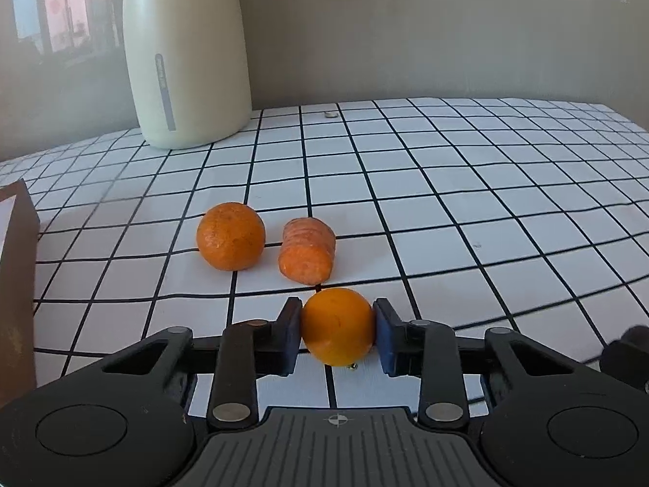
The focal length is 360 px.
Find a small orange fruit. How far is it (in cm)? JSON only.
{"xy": [337, 320], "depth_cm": 13.0}
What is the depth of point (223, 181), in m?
0.287
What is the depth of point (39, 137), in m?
0.406
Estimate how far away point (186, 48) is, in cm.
28.8
